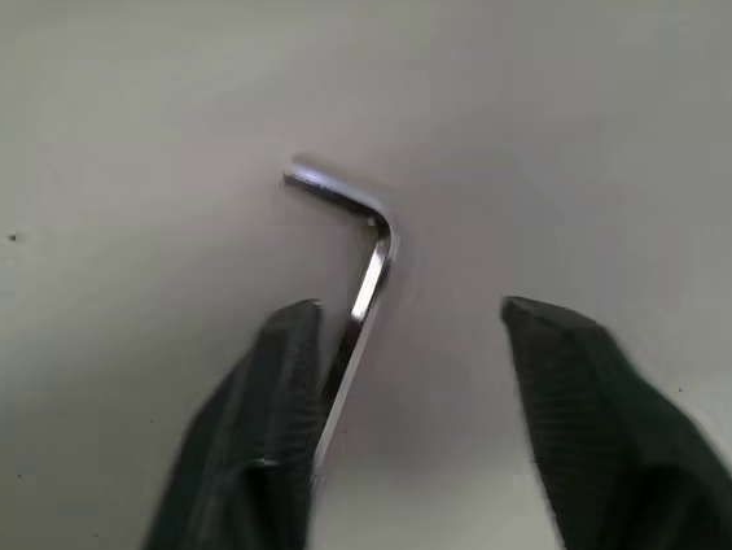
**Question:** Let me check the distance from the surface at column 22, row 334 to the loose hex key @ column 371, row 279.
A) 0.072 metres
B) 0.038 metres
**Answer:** A)

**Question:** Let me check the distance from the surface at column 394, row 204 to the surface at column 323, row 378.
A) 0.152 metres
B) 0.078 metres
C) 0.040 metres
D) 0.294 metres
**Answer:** C)

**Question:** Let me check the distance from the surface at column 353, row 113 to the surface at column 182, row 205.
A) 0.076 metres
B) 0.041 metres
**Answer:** B)

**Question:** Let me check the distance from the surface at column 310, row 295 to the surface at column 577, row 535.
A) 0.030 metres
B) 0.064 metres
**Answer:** B)

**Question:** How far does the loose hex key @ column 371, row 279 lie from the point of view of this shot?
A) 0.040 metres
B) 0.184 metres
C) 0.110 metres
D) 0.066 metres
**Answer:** C)

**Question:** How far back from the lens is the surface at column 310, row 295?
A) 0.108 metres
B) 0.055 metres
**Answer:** A)

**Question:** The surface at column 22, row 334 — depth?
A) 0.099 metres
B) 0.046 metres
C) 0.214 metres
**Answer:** A)

